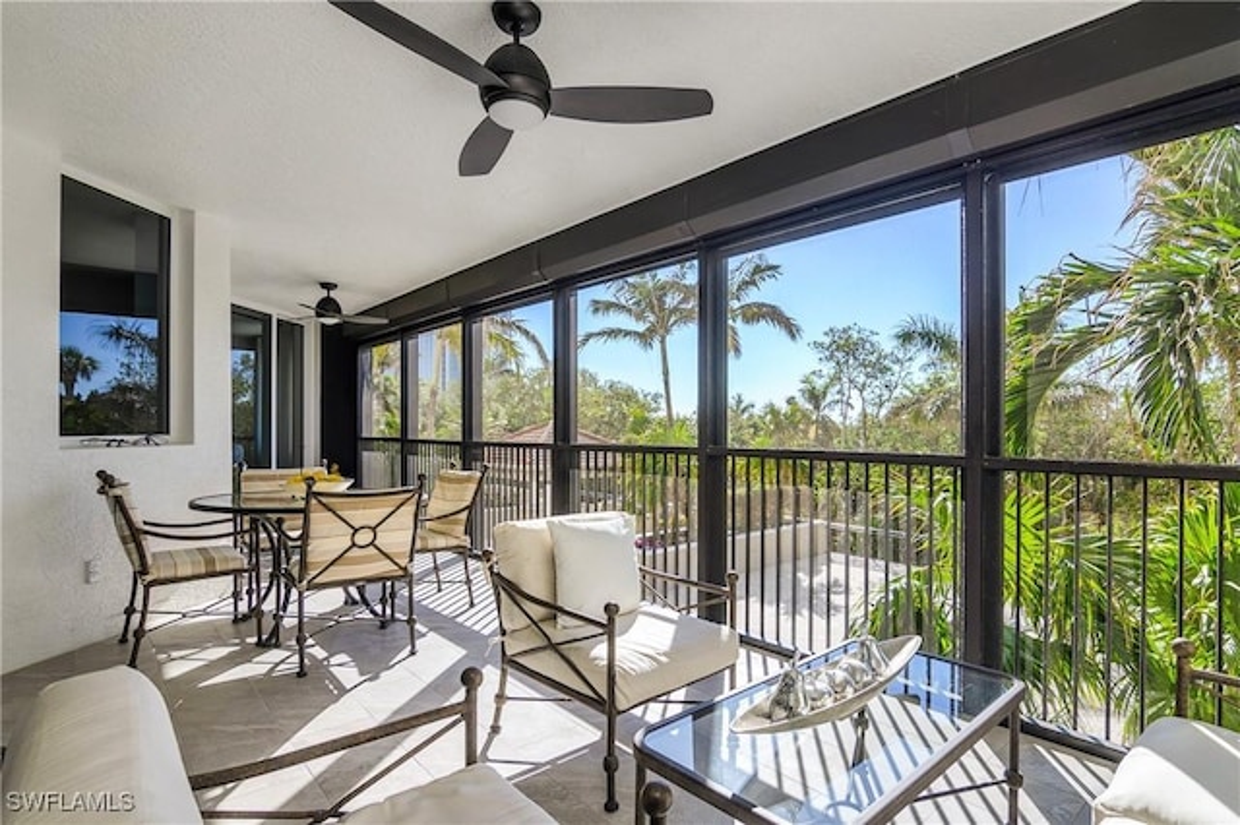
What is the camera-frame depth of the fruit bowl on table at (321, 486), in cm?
376.0
